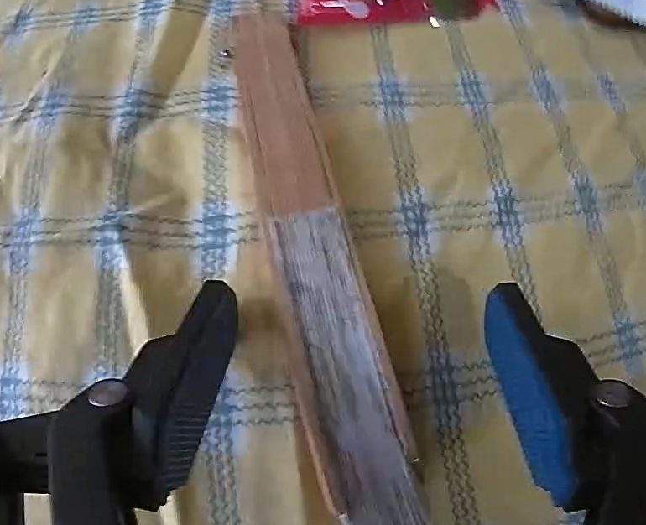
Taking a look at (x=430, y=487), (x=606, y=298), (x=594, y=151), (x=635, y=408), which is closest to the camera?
(x=635, y=408)

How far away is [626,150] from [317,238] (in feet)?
0.375

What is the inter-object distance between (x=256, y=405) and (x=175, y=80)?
0.104 m

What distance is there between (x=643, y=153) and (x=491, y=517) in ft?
0.433

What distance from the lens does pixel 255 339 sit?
0.126 metres

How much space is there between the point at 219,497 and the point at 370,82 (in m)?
0.130

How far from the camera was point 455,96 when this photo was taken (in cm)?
16.0

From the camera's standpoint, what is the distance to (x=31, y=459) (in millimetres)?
72

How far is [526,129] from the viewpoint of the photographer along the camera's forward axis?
15.7 cm

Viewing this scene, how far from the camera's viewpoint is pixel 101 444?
71 millimetres

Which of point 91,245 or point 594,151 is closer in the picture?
point 91,245

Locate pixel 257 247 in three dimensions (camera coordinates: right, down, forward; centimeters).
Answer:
(-1.7, -0.4, 13.6)

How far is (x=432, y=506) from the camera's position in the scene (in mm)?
112

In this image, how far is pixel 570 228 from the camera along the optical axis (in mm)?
143

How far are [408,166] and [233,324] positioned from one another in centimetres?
6.9

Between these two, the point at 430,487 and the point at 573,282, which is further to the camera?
the point at 573,282

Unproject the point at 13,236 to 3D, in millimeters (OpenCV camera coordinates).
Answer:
(-90, -4, 132)

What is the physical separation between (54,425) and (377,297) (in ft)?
0.279

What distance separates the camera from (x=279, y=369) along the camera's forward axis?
123mm

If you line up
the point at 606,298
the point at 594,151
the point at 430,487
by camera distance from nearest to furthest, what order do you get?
the point at 430,487
the point at 606,298
the point at 594,151

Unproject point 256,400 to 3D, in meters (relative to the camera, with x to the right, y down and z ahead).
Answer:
(-0.016, 0.033, 0.120)

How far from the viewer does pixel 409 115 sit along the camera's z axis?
0.513 ft

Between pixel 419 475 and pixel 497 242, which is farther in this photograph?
pixel 497 242
